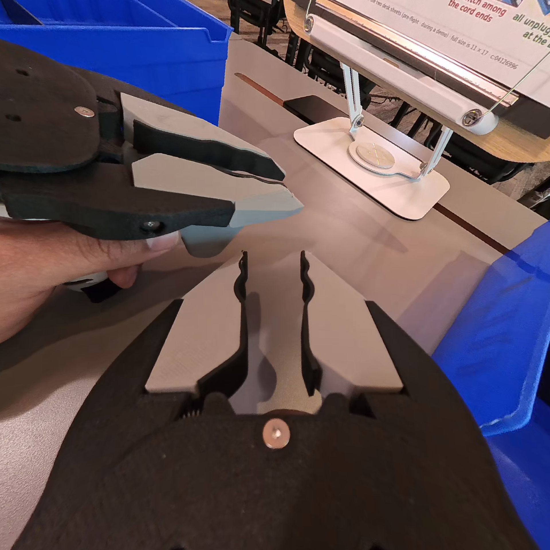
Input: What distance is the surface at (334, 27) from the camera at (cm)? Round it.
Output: Approximately 23 centimeters
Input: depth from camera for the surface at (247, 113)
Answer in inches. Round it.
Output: Approximately 14 inches
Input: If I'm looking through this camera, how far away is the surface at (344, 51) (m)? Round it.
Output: Approximately 0.22 meters
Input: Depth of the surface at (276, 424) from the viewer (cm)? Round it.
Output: Approximately 5 centimeters
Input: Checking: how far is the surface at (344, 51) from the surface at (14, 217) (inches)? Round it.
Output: Approximately 12 inches
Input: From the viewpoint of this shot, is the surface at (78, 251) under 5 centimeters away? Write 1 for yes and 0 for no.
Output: 0
